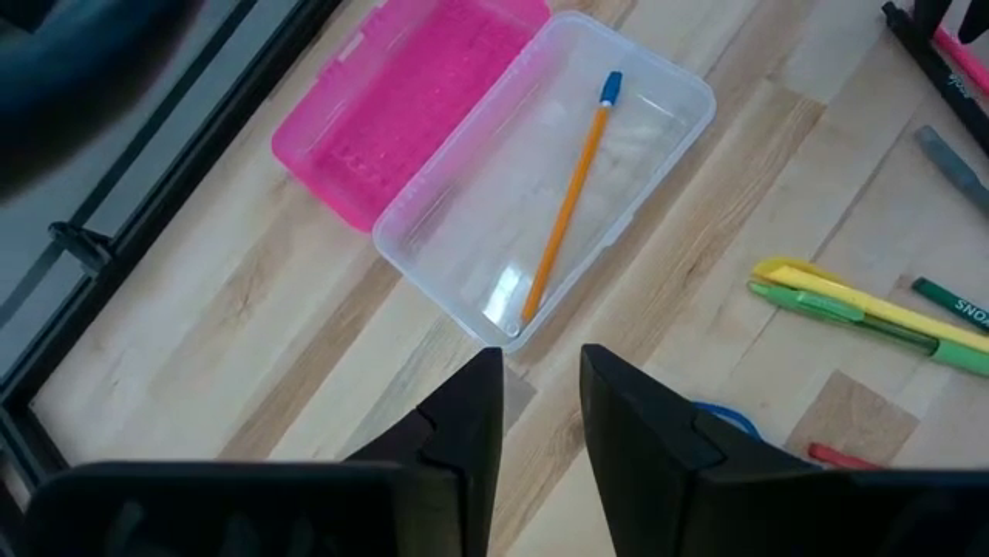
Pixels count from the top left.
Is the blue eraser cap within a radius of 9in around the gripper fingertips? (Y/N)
N.
